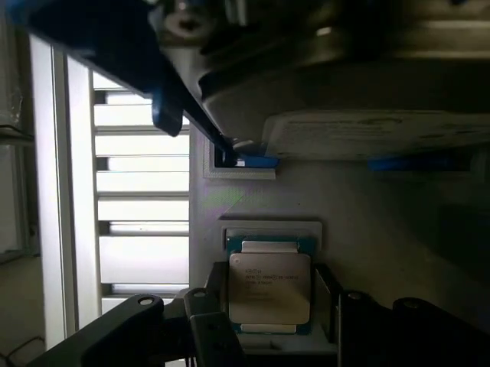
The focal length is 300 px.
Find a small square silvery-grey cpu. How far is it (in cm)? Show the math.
Position in the image: (269, 284)
Endpoints: (269, 253), (269, 324)
Apparent size = 324 - 253 = 71 px
True size ≈ 3.3 cm
Depth = focal length · true size / apparent size = 300 · 3.3 / 71 = 13.9 cm
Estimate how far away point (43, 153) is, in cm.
18.2
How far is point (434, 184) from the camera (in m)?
0.170
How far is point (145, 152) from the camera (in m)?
0.183
